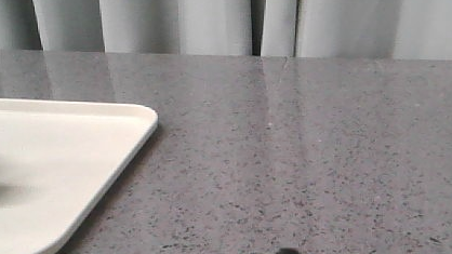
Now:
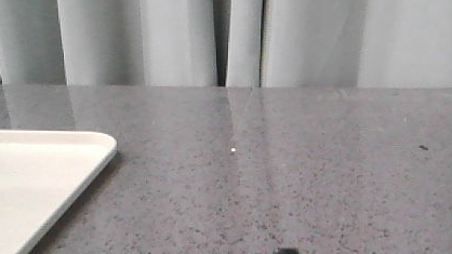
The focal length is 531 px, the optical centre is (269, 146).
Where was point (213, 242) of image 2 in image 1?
[252, 218]
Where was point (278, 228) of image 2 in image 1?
[314, 206]
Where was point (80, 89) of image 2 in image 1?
[119, 57]
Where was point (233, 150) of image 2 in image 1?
[269, 124]
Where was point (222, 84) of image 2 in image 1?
[257, 54]
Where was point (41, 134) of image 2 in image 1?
[85, 105]
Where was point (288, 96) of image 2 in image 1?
[323, 68]
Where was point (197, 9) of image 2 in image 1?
out of view
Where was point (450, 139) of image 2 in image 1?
out of view
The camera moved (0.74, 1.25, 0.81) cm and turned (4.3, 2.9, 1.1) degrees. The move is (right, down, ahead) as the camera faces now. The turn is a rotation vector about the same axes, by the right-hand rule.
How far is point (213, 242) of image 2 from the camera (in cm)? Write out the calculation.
Match in image 1: (252, 218)
Lens distortion: small
Corrected for the turn = (252, 218) rotated by (-4.3, -2.9, -1.1) degrees = (226, 260)
Parallax in y = 260 - 242 = 18 px
Pixels from centre = 260 - 146 = 114 px
Depth = (focal length * move down - pixels from centre * move ahead) / parallax = (531 * 1.25 - 114 * 0.81) / 18 = (663.75 - 92.34) / 18 = 571.41 / 18 = 31.7 cm
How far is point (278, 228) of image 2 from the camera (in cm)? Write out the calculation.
Match in image 1: (314, 206)
Lens distortion: small
Corrected for the turn = (314, 206) rotated by (-4.3, -2.9, -1.1) degrees = (289, 246)
Parallax in y = 246 - 228 = 18 px
Pixels from centre = 246 - 146 = 100 px
Depth = (focal length * move down - pixels from centre * move ahead) / parallax = (531 * 1.25 - 100 * 0.81) / 18 = (663.75 - 81) / 18 = 582.75 / 18 = 32.4 cm
